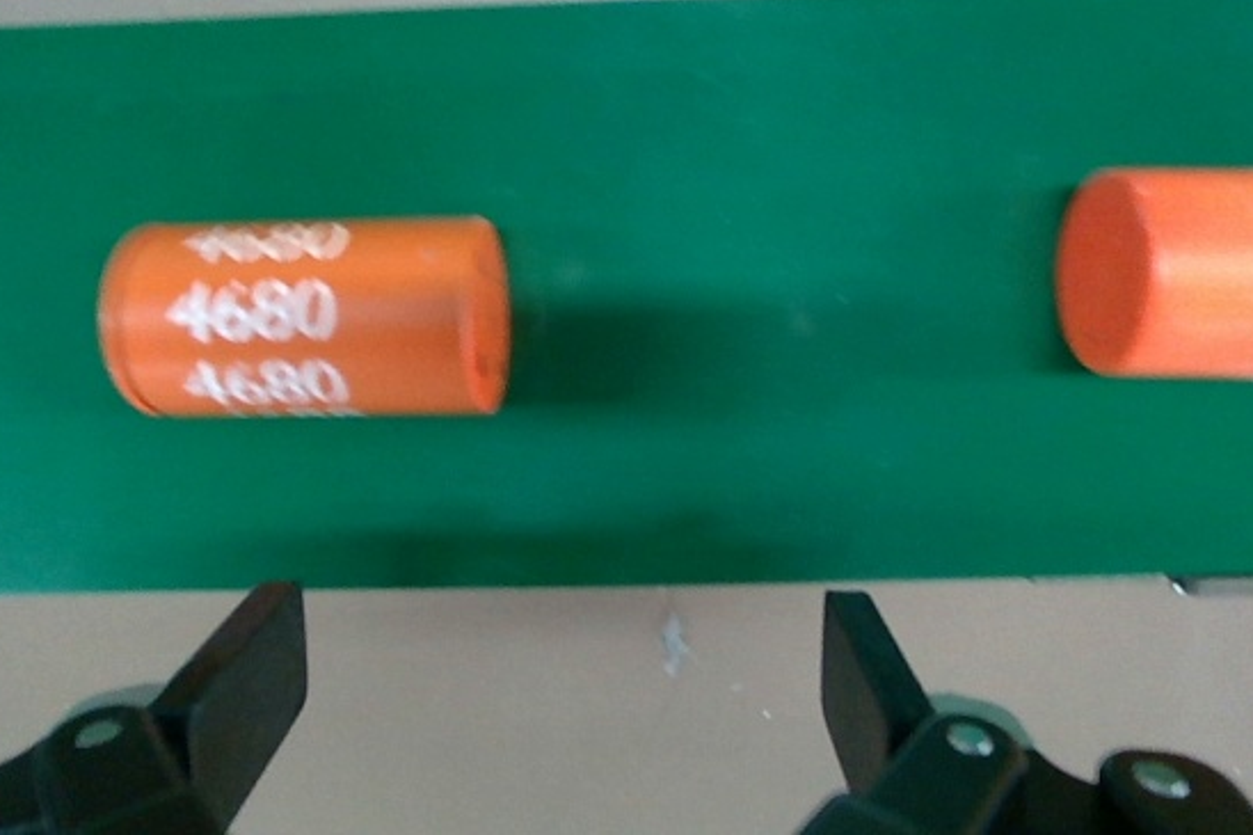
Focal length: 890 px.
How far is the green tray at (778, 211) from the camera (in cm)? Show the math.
True size ≈ 14.5 cm
Opposite edges: (619, 5), (629, 581)
Size in pixels = √((629 - 619)² + (581 - 5)²) = 576 px
Distance = focal length × true size / size in pixels = 890 × 14.5 / 576 = 22.4 cm
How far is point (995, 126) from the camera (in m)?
0.21
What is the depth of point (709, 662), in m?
0.31
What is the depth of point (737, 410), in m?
0.22
